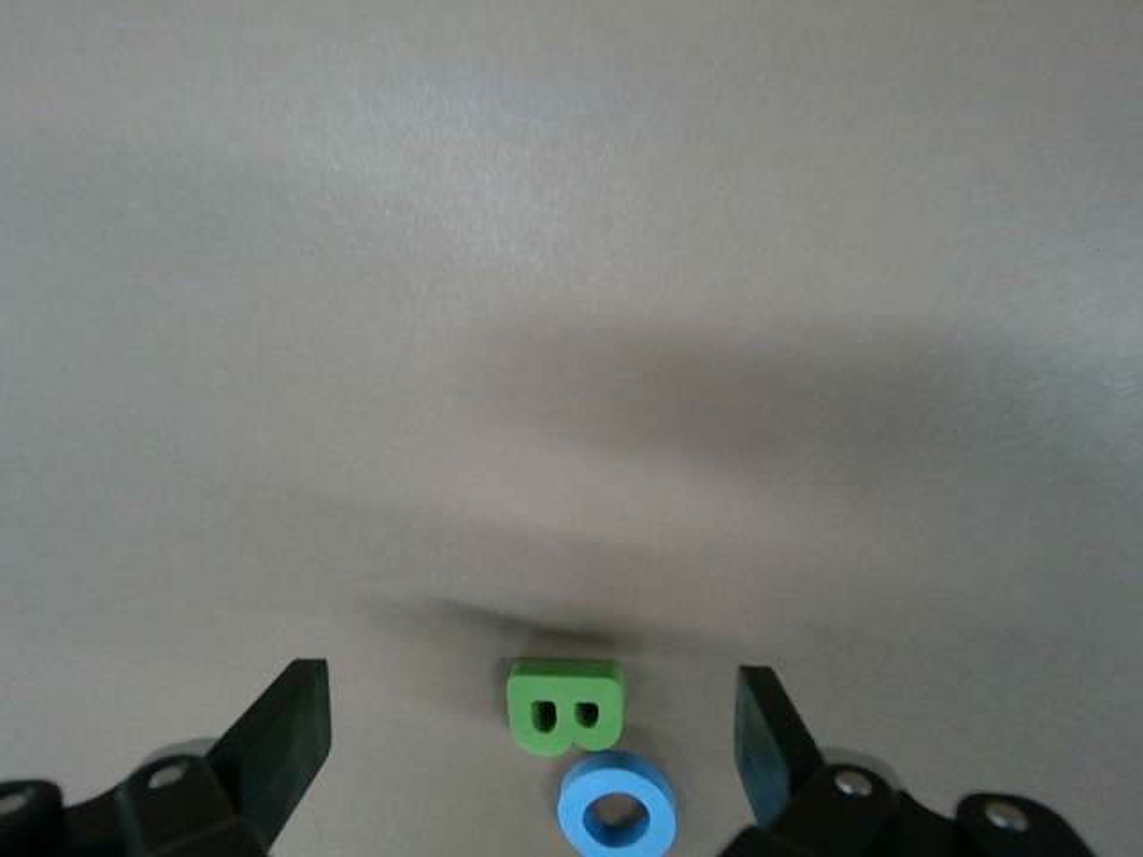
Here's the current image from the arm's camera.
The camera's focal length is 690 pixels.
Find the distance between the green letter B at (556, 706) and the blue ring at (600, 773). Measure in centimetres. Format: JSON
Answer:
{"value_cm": 2.2}
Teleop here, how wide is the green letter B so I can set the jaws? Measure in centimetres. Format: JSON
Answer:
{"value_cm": 3.1}
